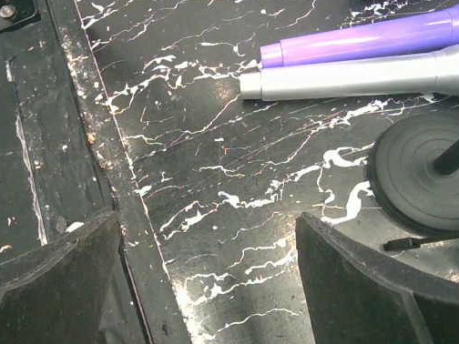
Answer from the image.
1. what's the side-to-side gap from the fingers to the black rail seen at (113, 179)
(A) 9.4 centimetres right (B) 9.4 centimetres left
B
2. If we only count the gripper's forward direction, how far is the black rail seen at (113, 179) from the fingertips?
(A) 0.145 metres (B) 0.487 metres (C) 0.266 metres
A
